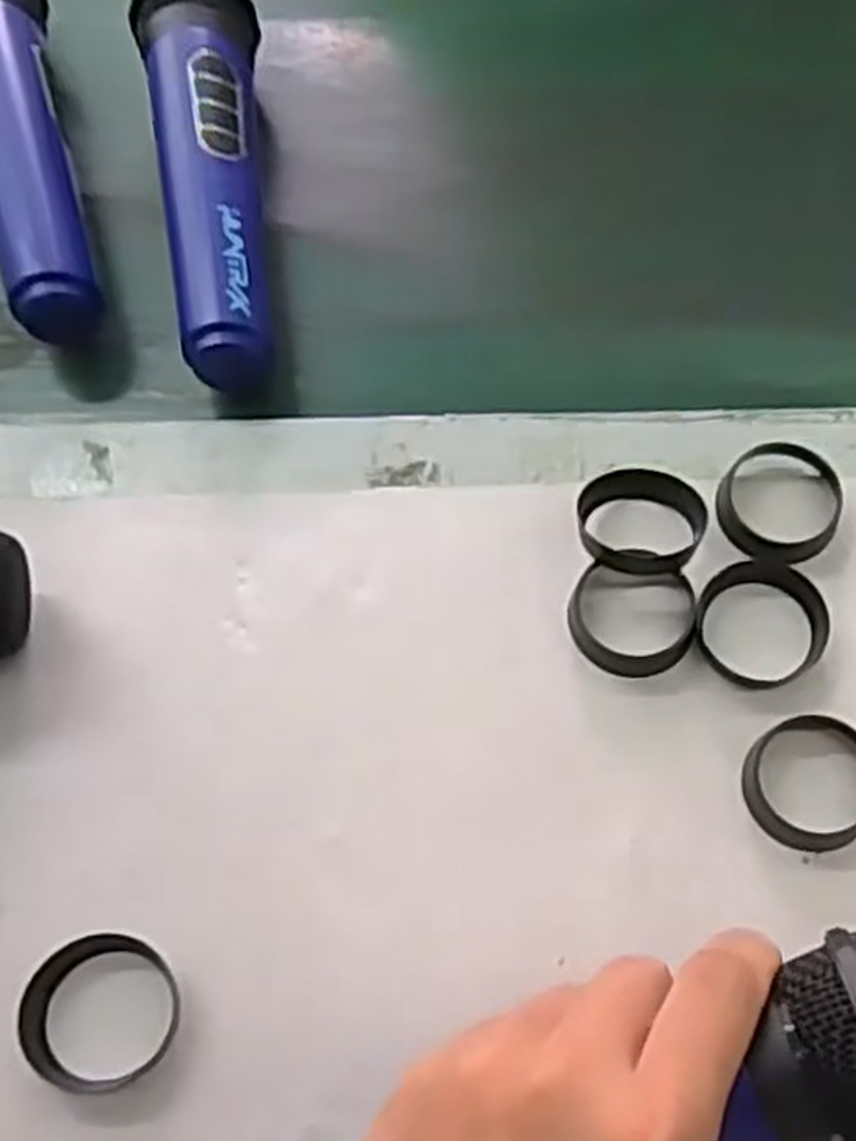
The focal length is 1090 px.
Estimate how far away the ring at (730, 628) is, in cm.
36.7
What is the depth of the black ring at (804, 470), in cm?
38.1
